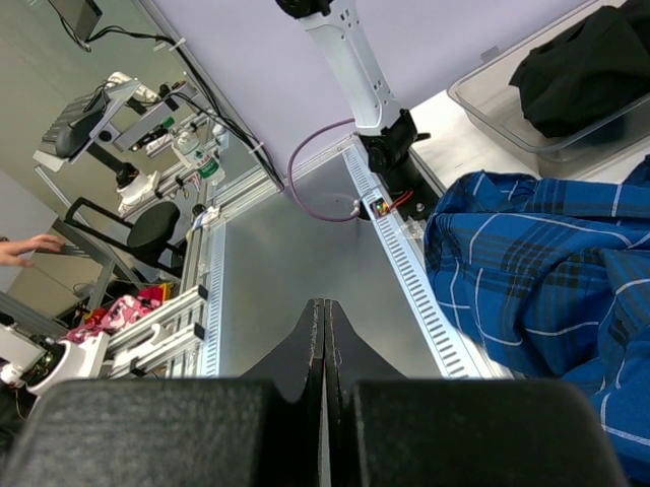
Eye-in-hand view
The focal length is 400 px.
| distance from camera to the spot at (x=246, y=139) (centimeters) | 93.4 |
| the spot at (x=5, y=200) range from camera (centimeters) | 228.3 |
| lens-to-spot at (x=72, y=47) distance (centimeters) | 205.2 |
| the spot at (x=216, y=287) range from camera (centimeters) | 84.2 |
| more distant: the spot at (x=177, y=248) or the spot at (x=555, y=151) | spot at (x=177, y=248) |
